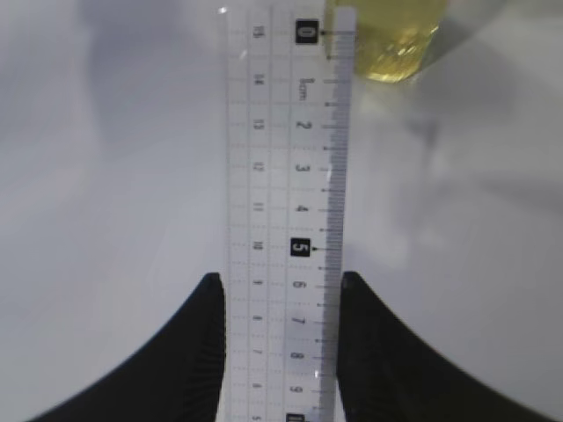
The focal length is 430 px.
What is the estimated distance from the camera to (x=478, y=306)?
21.6 cm

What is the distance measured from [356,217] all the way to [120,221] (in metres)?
0.13

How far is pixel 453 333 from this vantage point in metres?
0.21

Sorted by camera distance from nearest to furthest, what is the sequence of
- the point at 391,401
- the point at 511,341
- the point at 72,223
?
the point at 391,401, the point at 511,341, the point at 72,223

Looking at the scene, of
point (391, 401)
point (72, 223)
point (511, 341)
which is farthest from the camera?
point (72, 223)

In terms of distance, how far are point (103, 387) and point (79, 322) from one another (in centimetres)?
17.9

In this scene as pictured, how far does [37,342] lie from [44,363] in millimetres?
12

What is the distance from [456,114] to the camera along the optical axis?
24.0 cm

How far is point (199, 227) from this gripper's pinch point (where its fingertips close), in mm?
122

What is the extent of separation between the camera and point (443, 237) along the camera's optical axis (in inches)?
8.87

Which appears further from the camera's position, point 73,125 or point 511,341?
point 73,125

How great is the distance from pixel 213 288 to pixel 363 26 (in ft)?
0.54

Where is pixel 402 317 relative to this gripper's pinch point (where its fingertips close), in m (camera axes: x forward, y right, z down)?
(0.096, 0.061, 0.036)

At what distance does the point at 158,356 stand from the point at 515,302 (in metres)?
0.20

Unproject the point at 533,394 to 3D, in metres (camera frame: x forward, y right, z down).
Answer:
(0.204, 0.118, 0.094)

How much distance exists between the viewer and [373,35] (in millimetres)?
220

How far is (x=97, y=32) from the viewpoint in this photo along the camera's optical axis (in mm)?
265

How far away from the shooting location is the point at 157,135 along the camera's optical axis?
0.25 meters

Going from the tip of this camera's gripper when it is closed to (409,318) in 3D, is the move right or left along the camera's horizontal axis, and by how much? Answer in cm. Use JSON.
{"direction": "right", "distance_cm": 6.4}

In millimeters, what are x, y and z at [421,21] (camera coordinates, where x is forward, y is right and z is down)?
(201, 64, -80)

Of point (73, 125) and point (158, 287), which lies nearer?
point (158, 287)

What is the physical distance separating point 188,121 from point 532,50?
200mm

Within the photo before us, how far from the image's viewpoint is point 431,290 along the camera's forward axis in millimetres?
219

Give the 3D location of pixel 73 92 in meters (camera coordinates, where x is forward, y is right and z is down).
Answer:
(0.257, -0.124, -0.060)

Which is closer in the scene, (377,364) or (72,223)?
(377,364)

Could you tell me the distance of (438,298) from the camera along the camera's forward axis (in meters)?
0.22

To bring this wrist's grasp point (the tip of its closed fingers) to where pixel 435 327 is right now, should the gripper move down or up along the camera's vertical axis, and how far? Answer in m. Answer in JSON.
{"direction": "down", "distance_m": 0.040}
